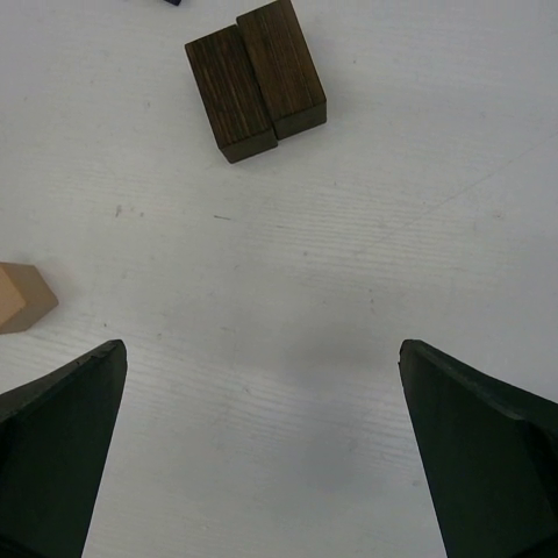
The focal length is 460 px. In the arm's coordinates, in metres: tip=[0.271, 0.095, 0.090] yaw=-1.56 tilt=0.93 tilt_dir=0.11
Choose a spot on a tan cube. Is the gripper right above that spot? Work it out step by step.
Tan cube: pixel (9, 298)
Where the gripper would land: (294, 328)
Gap right in the image ≈ -0.150 m
Gap up in the image ≈ 0.017 m
Image right, in the arm's axes = (cos(yaw), sin(yaw)) = (cos(-1.56), sin(-1.56)) = (0.011, -1.000)
Image up, in the arm's axes = (-sin(yaw), cos(yaw)) = (1.000, 0.011)
Move = gap right × image right + gap up × image up = -0.150 × (0.011, -1.000) + 0.017 × (1.000, 0.011) = (0.015, 0.150) m
Goal = tip + move = (0.271, 0.095) + (0.015, 0.150) = (0.286, 0.245) m
Length of the move = √(0.015² + 0.150²) = 0.151 m
Lined up (within 0.02 m)? 0.151 ≥ 0.02, so no
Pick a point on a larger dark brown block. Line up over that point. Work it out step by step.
Larger dark brown block: pixel (285, 66)
Where the gripper would land: (294, 328)
Gap right in the image ≈ -0.001 m
Gap up in the image ≈ 0.130 m
Image right, in the arm's axes = (cos(yaw), sin(yaw)) = (cos(-1.56), sin(-1.56)) = (0.011, -1.000)
Image up, in the arm's axes = (-sin(yaw), cos(yaw)) = (1.000, 0.011)
Move = gap right × image right + gap up × image up = -0.001 × (0.011, -1.000) + 0.130 × (1.000, 0.011) = (0.130, 0.002) m
Goal = tip + move = (0.271, 0.095) + (0.130, 0.002) = (0.401, 0.097) m
Length of the move = √(0.130² + 0.002²) = 0.130 m
Lined up already (within 0.02 m)? 0.130 ≥ 0.02, so no
